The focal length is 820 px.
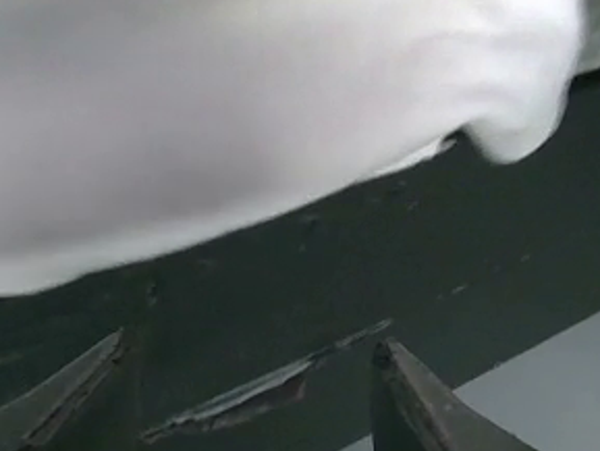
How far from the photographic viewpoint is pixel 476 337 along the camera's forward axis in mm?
328

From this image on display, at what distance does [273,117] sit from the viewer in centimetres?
22.1

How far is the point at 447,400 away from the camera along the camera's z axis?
0.110 m

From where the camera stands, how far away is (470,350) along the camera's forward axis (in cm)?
32.9

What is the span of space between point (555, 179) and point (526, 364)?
0.095m

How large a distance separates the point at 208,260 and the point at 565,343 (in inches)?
8.07

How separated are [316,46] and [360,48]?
0.013m

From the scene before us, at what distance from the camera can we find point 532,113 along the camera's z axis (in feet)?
0.730

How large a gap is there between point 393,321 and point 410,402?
0.185 meters

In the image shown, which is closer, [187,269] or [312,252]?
[187,269]

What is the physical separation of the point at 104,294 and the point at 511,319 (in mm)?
182

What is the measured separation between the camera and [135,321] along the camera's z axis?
233 mm

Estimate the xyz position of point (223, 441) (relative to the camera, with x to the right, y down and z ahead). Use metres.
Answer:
(-0.026, 0.073, 0.271)

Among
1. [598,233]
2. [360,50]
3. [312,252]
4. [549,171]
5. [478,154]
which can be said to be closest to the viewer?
[360,50]

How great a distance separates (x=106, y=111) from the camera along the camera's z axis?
202mm

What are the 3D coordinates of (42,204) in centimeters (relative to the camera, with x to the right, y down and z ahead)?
(-6.5, -0.5, 20.4)

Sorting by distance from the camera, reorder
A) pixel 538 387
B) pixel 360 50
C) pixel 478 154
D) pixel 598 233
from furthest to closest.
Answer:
pixel 538 387 > pixel 598 233 > pixel 478 154 > pixel 360 50

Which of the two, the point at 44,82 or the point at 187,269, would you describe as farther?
the point at 187,269

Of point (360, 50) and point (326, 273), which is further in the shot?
point (326, 273)

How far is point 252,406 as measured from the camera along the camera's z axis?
27.1 cm

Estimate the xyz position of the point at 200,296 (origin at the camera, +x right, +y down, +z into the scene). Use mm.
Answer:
(-30, 21, 241)

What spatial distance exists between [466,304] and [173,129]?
150 millimetres

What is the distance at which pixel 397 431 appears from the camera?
0.115 metres
